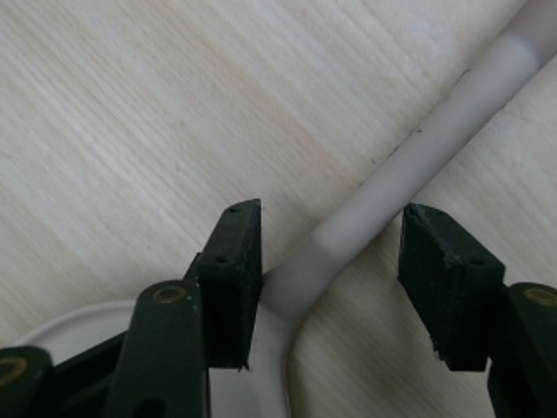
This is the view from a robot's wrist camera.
<question>Nearer to camera: the point at (105, 314), or the handle near (416, 164)?</question>
<answer>the handle near (416, 164)</answer>
<question>Determine the additional camera distance of the point at (67, 230) over the point at (187, 401).</question>
<answer>7.8 centimetres</answer>
<question>Camera-to-point at (159, 182) range?</question>
<answer>12.2 centimetres</answer>
<question>what depth is the point at (101, 281) at</question>
<answer>12.6 centimetres</answer>
<question>Tell me the distance between the point at (105, 314) and the handle near (416, 164).</question>
<answer>9.6 centimetres</answer>
<question>what's the real distance the point at (291, 84) to the point at (67, 230)</question>
<answer>8.6 centimetres</answer>
<question>Distance, the point at (533, 175) to the point at (187, 401)?</question>
<answer>11.4 centimetres</answer>
